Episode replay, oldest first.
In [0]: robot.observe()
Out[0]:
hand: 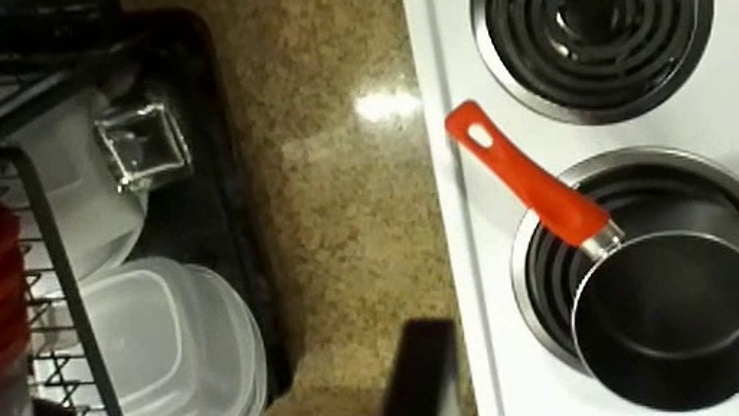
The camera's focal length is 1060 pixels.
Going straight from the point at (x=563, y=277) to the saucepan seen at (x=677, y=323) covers 10.5 cm.
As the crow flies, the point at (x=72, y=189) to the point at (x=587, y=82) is 39.8 cm.
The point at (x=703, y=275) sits 82.3 cm from the camera.
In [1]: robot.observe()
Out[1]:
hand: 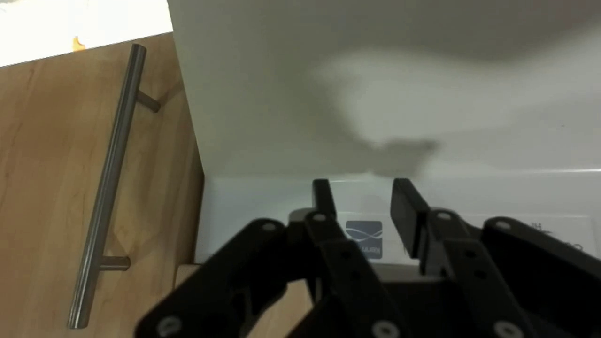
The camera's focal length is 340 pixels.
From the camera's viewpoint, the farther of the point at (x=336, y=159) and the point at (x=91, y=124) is the point at (x=91, y=124).
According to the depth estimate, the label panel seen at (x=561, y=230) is 18.8 cm from the camera.
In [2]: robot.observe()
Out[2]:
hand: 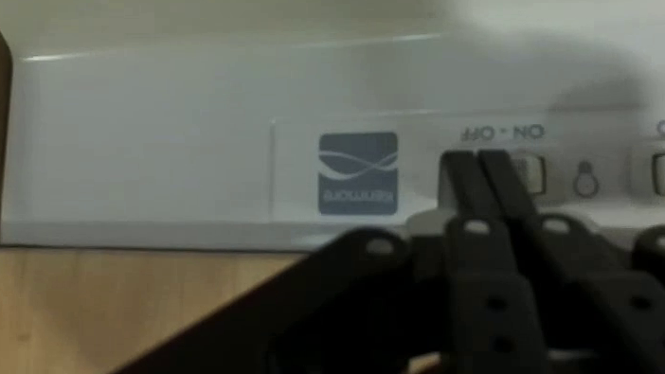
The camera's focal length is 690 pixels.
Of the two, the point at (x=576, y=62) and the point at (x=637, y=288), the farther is the point at (x=576, y=62).
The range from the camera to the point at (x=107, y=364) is 21.1 cm.
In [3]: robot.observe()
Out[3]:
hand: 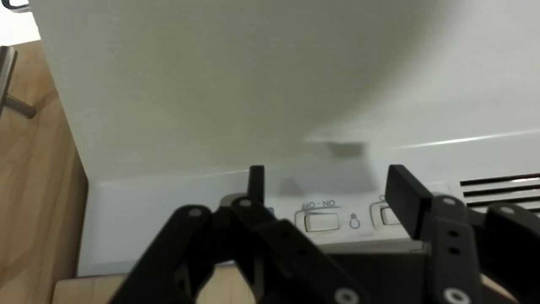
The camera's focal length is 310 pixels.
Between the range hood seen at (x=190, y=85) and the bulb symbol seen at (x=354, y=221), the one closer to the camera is the range hood.
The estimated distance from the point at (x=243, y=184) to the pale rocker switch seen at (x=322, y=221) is 5.9 cm.
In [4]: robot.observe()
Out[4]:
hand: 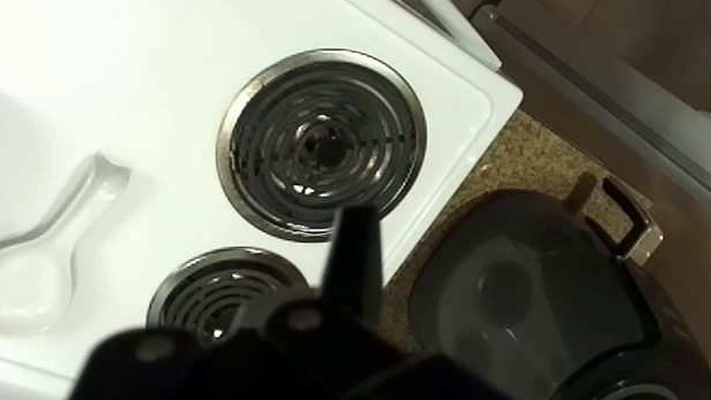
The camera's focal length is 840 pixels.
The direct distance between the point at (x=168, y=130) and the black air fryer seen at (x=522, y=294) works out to 44.9 cm.
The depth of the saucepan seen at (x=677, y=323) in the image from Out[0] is 85.1 cm.
